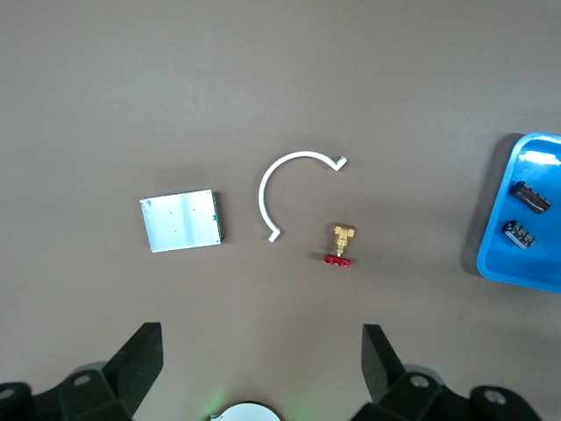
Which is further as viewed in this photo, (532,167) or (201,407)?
(201,407)

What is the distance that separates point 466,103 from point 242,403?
722mm

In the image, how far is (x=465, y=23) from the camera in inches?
21.75

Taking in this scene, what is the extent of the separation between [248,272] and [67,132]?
42.0 cm

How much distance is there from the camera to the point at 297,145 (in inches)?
23.74

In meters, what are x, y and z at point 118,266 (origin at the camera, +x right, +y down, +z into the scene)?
(-0.323, 0.102, 0.663)

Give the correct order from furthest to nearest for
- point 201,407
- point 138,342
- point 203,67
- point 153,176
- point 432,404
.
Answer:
point 201,407, point 153,176, point 203,67, point 138,342, point 432,404

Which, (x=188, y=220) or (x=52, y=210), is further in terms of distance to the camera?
(x=52, y=210)

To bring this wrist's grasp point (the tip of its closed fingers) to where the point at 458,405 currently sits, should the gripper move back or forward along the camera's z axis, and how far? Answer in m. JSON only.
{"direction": "back", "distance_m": 0.064}

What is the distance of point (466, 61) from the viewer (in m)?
0.564

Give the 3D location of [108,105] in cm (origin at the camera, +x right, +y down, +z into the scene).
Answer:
(-31.2, -19.4, 60.2)

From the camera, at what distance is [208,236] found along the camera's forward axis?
60.4 cm

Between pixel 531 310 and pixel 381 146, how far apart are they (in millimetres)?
434

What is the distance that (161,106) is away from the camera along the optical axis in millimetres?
599

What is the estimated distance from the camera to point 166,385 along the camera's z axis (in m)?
0.713

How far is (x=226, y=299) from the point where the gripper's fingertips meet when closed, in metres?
0.524

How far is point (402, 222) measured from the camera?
0.623m

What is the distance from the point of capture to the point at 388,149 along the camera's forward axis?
59.8cm

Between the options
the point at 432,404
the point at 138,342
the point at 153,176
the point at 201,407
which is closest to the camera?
the point at 432,404

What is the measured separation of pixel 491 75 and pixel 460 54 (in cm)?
6.4

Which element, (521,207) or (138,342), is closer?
(138,342)

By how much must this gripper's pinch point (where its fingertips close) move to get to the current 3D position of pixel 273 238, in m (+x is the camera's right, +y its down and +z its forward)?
(-0.008, -0.019, 0.451)

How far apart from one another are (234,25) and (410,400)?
0.611m

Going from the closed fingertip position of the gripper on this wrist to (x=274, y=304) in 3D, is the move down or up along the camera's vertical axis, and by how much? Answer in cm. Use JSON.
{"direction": "down", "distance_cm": 11.5}

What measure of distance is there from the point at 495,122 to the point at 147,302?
72.6 cm

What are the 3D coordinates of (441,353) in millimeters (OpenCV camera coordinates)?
(316, 278, 674)

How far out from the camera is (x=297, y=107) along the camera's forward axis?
23.23 inches
